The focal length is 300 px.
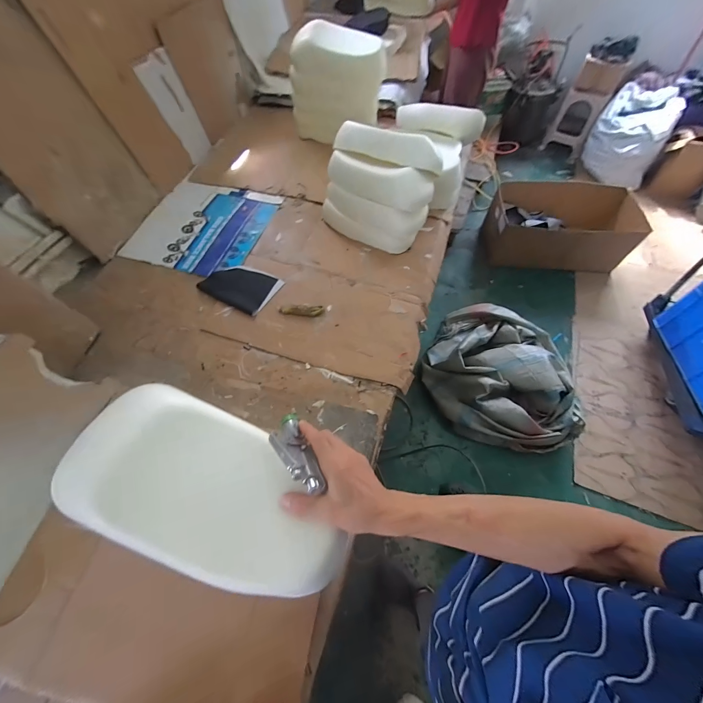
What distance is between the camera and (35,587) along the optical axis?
23.21 inches

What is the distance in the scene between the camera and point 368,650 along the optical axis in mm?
1129

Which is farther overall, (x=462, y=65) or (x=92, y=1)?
(x=462, y=65)

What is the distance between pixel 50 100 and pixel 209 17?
0.80 meters

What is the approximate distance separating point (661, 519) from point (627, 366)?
0.72 metres

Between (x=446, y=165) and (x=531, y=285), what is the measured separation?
1038mm

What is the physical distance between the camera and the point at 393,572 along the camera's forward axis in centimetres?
120.1

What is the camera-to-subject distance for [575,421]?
4.496 feet

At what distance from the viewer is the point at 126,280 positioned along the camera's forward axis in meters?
1.06

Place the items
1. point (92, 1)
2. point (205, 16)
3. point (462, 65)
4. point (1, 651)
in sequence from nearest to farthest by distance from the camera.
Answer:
point (1, 651)
point (92, 1)
point (205, 16)
point (462, 65)

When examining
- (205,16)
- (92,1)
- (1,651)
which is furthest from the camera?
(205,16)

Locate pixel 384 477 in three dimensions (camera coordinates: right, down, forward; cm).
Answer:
(15.5, 59.5, 140.9)

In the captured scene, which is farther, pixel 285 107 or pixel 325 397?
pixel 285 107

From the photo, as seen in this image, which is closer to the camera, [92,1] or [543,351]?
[92,1]

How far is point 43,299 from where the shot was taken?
78.0cm

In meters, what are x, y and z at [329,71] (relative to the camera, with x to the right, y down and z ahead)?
(-0.087, -1.118, 1.192)

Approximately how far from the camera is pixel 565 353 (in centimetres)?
171.6

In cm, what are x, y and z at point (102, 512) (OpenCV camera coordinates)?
(-27.6, 17.8, 33.1)

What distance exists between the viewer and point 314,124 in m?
1.39

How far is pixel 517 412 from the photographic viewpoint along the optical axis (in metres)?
1.32

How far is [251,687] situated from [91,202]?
143.0 cm

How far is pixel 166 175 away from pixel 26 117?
42.7 centimetres

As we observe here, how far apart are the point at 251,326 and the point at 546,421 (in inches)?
54.86
